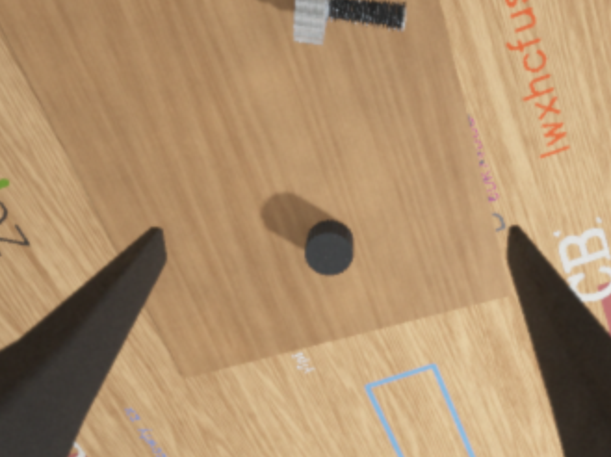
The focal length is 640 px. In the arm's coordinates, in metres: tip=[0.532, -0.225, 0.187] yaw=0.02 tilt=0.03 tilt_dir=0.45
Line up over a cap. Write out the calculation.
Cap: pixel (329, 248)
Where the gripper would land: (353, 34)
Offset right in the image ≈ -0.017 m
Offset up in the image ≈ -0.121 m
Image right, in the arm's axes = (cos(yaw), sin(yaw)) = (cos(0.02), sin(0.02)) = (1.000, 0.020)
Image up, in the arm's axes = (-sin(yaw), cos(yaw)) = (-0.020, 1.000)
Move = offset right * image right + offset up * image up = -0.017 * (1.000, 0.020) + (-0.121) * (-0.020, 1.000) = (-0.015, -0.121) m
New position = tip + move = (0.532, -0.225) + (-0.015, -0.121) = (0.517, -0.346) m
Length of the move = sqrt((-0.015)^2 + (-0.121)^2) = 0.122 m
Lined up before moving (within 0.02 m)? 0.122 >= 0.02, so no
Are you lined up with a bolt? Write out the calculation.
Bolt: pixel (324, 6)
Where the gripper would land: (353, 34)
Offset right in the image ≈ -0.013 m
Offset up in the image ≈ 0.020 m
Image right, in the arm's axes = (cos(yaw), sin(yaw)) = (cos(0.02), sin(0.02)) = (1.000, 0.020)
Image up, in the arm's axes = (-sin(yaw), cos(yaw)) = (-0.020, 1.000)
Move = offset right * image right + offset up * image up = -0.013 * (1.000, 0.020) + 0.020 * (-0.020, 1.000) = (-0.013, 0.020) m
New position = tip + move = (0.532, -0.225) + (-0.013, 0.020) = (0.519, -0.205) m
Length of the move = sqrt((-0.013)^2 + 0.020^2) = 0.024 m
Lined up (within 0.02 m)? 0.024 >= 0.02, so no
